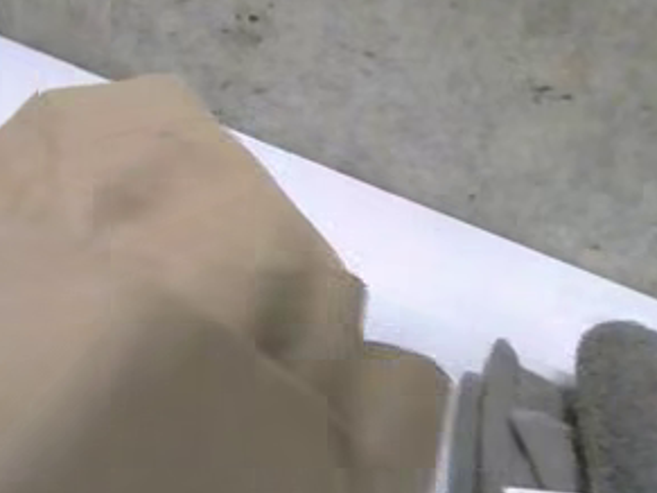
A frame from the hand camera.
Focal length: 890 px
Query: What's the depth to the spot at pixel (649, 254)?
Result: Approximately 62.6 cm
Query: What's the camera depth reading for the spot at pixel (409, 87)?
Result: Approximately 59.8 cm
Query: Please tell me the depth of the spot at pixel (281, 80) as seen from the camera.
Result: Approximately 60.7 cm
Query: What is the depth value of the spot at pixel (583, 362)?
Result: Approximately 38.9 cm
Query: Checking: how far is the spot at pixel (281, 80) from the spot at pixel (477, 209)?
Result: Approximately 16.4 cm
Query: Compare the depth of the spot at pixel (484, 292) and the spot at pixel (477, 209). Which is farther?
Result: The spot at pixel (477, 209)
